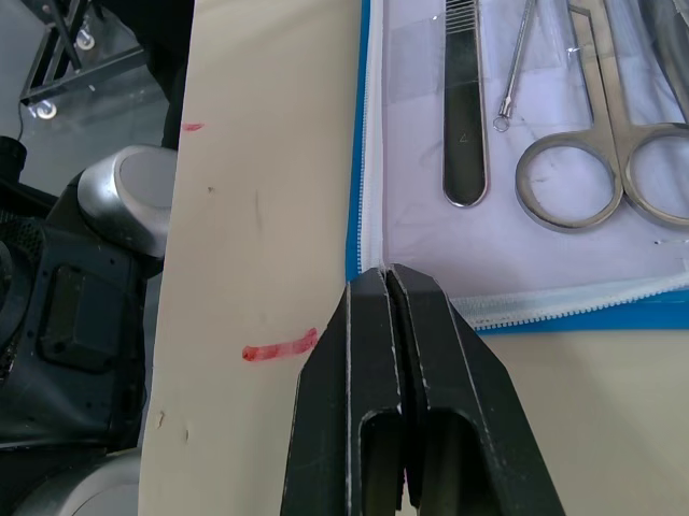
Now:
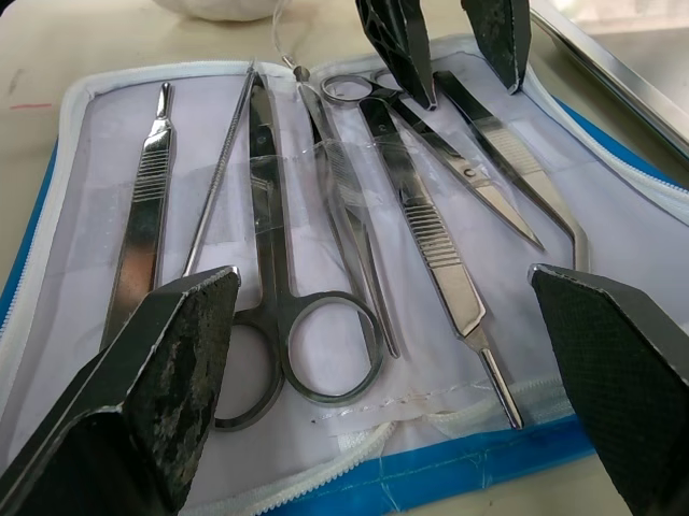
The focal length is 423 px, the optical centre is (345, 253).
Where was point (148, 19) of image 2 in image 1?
out of view
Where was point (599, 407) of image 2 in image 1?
on the gripper
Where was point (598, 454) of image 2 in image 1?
out of view
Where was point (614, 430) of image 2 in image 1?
on the gripper
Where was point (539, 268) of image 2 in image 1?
out of view
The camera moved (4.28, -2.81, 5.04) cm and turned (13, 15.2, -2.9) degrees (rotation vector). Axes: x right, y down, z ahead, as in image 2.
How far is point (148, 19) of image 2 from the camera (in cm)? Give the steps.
Match in image 1: out of view, so can't triangulate
Depth ≈ 23.1 cm
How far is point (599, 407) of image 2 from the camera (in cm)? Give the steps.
Match in image 1: it moves with the camera, so can't triangulate
Depth ≈ 7.7 cm
